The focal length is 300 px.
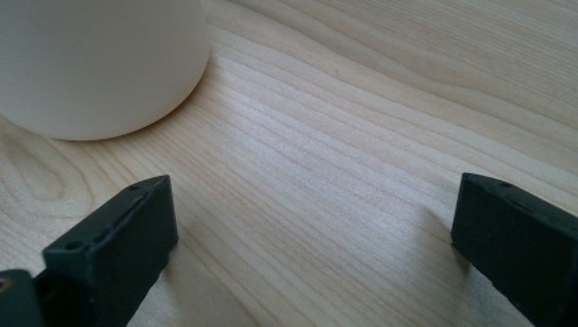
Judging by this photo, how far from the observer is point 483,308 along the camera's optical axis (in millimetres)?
91

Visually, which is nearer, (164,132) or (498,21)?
(164,132)

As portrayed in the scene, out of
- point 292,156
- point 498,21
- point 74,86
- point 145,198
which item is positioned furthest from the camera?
point 498,21

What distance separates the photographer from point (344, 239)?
10.0cm

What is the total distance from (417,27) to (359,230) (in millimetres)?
111

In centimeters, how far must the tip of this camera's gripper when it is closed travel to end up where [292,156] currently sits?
1.2

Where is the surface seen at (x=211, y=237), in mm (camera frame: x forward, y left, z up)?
(100, 26, -25)

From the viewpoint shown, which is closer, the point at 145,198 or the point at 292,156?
the point at 145,198

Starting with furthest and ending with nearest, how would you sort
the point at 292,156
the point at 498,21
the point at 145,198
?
the point at 498,21
the point at 292,156
the point at 145,198

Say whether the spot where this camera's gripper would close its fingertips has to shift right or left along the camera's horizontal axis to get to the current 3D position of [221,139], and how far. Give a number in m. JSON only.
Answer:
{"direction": "left", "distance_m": 0.035}

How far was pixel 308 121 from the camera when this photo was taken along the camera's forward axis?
12.2cm

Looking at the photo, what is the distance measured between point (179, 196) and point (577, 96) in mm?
173

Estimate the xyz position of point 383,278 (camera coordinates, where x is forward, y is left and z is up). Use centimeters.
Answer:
(9.5, -3.1, -3.7)

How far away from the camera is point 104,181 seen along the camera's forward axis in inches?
4.29

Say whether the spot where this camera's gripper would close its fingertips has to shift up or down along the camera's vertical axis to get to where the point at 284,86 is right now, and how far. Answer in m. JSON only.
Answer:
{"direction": "up", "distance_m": 0.040}

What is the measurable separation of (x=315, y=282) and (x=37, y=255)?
91mm

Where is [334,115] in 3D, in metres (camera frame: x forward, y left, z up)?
(0.124, -0.019, 0.020)

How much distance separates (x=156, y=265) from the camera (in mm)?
73

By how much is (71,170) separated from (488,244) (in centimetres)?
13.8

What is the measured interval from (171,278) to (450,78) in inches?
5.50

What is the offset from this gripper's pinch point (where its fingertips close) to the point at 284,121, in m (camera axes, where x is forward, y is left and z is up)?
(0.009, 0.011, 0.023)

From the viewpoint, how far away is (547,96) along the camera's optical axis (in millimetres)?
129

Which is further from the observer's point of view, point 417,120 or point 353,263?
point 417,120

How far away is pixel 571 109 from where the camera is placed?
0.126 metres

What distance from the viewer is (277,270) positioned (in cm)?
9.5

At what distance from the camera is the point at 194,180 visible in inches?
4.32

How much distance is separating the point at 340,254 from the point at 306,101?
0.210ft
